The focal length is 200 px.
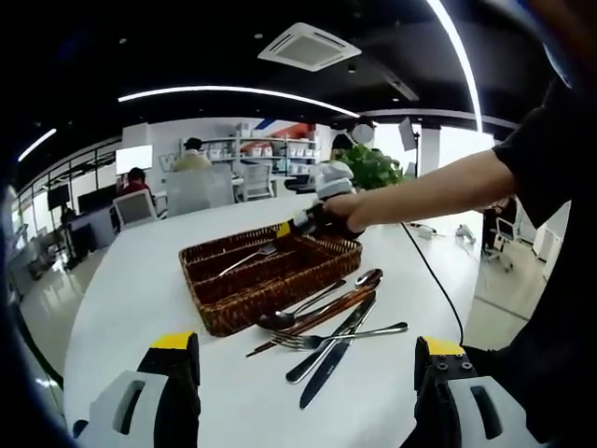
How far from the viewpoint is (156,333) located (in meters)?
0.203

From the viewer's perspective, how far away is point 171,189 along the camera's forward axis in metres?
0.950

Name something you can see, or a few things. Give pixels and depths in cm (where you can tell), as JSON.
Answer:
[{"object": "fork", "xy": [340, 337], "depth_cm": 24.1}, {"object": "table", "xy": [120, 290]}, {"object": "brown wicker basket", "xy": [243, 303], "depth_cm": 23.9}]

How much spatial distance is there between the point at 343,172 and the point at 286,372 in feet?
1.084

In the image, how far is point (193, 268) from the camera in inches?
12.87

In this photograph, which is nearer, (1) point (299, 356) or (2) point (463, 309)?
(1) point (299, 356)

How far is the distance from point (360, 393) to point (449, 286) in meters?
0.309

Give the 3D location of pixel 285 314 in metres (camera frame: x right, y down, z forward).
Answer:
(-0.034, 0.107, 0.270)

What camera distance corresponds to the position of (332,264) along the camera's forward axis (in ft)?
1.144

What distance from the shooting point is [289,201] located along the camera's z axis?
43.45 inches

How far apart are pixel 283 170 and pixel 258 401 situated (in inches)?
177.40

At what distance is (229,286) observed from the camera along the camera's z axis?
30.5 cm

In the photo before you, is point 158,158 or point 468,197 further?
point 158,158

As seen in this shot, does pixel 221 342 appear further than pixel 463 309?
No

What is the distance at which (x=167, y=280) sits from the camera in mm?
338

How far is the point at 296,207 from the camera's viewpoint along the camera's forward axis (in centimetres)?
95.4

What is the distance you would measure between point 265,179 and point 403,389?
294.3 cm

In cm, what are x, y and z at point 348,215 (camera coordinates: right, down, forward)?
(6.6, -4.2, 32.3)
